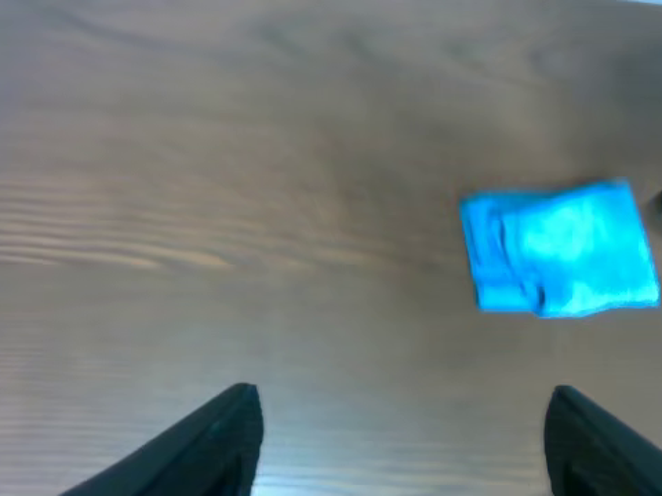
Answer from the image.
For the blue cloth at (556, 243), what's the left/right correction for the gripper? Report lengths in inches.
Right: 5.4 inches
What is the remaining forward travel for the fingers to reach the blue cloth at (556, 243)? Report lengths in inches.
11.2 inches
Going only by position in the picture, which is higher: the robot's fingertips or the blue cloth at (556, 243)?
The blue cloth at (556, 243)
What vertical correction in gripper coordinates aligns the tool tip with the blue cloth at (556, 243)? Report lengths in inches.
Down: 3.8 inches
